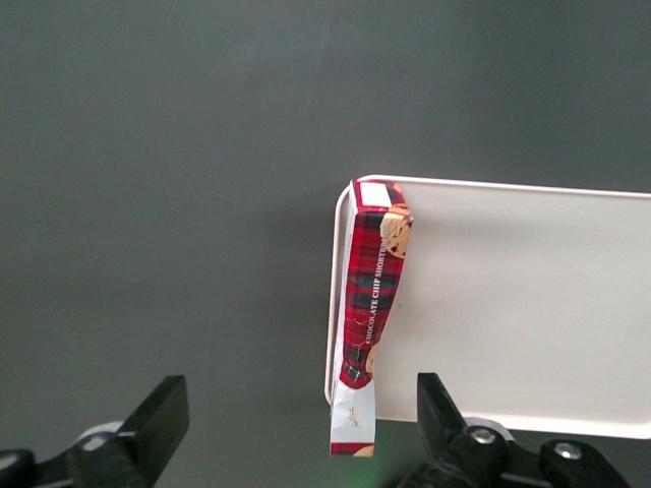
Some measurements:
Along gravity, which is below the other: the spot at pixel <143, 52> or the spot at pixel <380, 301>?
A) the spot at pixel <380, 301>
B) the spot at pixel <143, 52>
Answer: B
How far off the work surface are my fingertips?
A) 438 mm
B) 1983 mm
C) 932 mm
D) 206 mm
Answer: D
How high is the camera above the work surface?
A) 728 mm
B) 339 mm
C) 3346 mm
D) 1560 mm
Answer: B
